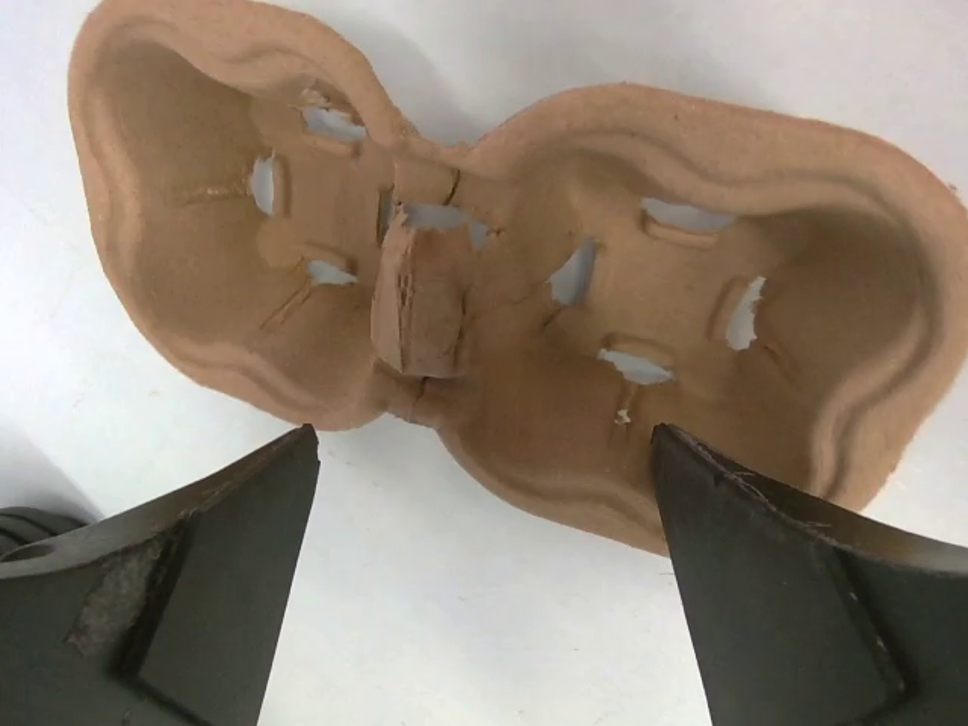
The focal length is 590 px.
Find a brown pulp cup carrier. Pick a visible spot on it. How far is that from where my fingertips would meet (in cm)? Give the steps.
Where the fingertips would meet: pixel (481, 438), depth ≈ 14.9 cm
Brown pulp cup carrier: pixel (445, 333), depth ≈ 13.9 cm
Ahead = object depth - fingertip depth = 13.9 - 14.9 = -1.0 cm
Right of the fingertips ≈ -0.8 cm
Down from the fingertips ≈ -2.6 cm
Total distance = √(ahead² + right² + down²) = √((-1.0)² + (-0.8)² + (-2.6)²) = 2.9 cm
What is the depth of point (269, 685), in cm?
26.0
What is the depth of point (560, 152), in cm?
11.6
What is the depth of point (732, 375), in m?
0.152
